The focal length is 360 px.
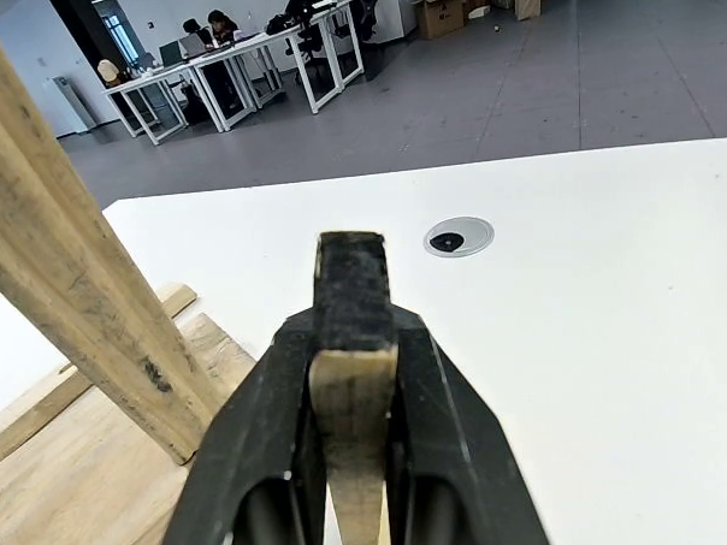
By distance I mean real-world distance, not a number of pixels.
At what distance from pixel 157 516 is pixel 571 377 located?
22.9 centimetres

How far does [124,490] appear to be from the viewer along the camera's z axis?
19.1 cm

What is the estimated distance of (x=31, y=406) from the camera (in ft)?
0.864

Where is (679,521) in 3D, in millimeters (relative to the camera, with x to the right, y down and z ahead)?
(129, 101, 144)

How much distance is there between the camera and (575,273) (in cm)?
25.8

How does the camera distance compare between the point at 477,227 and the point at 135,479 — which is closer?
the point at 135,479

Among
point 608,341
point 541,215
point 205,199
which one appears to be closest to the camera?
point 608,341

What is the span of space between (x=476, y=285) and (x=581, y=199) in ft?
0.419

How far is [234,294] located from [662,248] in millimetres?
353

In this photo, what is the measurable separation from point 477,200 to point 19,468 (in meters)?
0.416

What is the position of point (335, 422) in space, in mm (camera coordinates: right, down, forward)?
(-5, 28, 66)

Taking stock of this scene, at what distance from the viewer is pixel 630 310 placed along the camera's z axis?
225 mm

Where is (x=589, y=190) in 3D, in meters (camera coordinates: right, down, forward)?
(0.192, -0.069, 0.321)

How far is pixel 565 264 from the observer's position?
26.8 cm

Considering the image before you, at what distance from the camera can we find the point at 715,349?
19.3 centimetres

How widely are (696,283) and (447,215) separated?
18.8cm

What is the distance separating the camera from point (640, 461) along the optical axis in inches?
6.48

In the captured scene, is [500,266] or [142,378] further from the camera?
[500,266]

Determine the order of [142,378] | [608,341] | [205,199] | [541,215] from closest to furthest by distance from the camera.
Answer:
[142,378] < [608,341] < [541,215] < [205,199]

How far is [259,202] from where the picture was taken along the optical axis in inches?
20.01

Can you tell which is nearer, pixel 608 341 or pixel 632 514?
pixel 632 514

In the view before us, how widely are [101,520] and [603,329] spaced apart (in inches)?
11.79

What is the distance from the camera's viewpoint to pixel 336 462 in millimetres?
68
